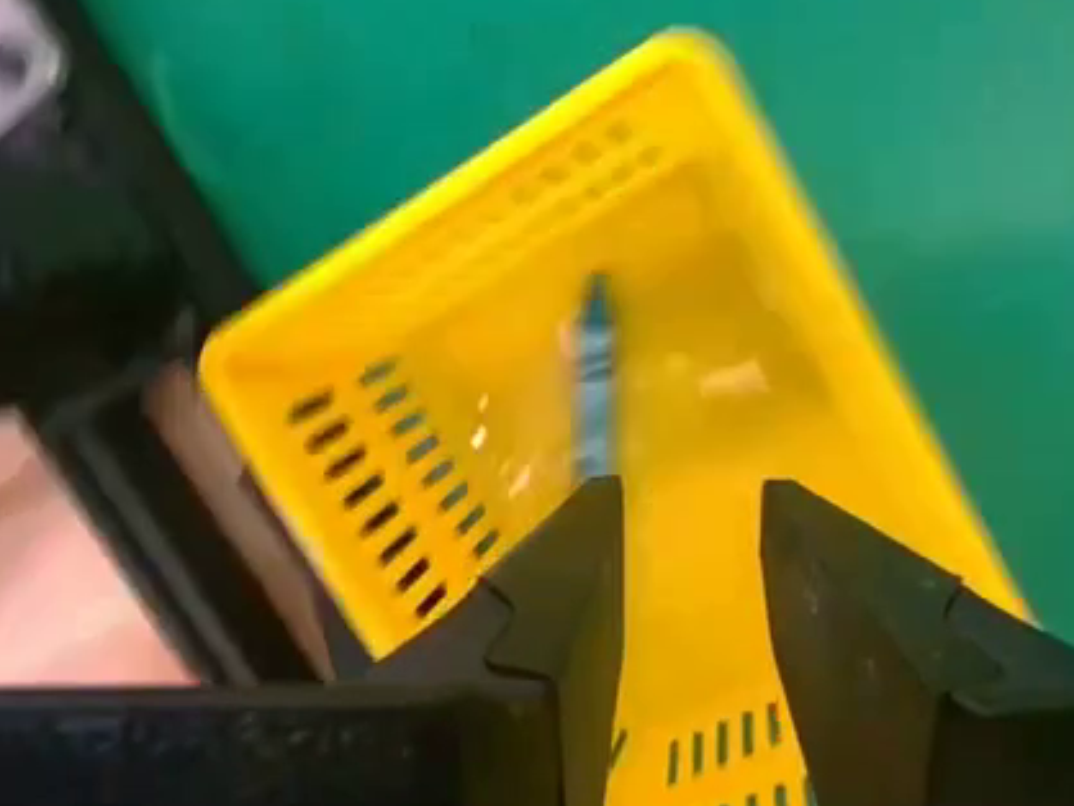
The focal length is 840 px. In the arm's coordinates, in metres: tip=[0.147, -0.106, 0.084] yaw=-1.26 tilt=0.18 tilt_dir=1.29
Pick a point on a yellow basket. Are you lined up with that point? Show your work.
Yellow basket: pixel (535, 388)
Going straight down, the gripper lands at: (722, 355)
Error right in the image ≈ -0.045 m
Error up in the image ≈ -0.011 m
Image right, in the arm's axes = (cos(yaw), sin(yaw)) = (cos(-1.26), sin(-1.26)) = (0.306, -0.952)
Image up, in the arm's axes = (-sin(yaw), cos(yaw)) = (0.952, 0.306)
Move = error right × image right + error up × image up = -0.045 × (0.306, -0.952) + (-0.011) × (0.952, 0.306) = (-0.024, 0.039) m
New position = tip + move = (0.147, -0.106) + (-0.024, 0.039) = (0.123, -0.067) m
Distance to move = √((-0.024)² + 0.039²) = 0.046 m
Lined up (within 0.02 m)? 0.046 ≥ 0.02, so no
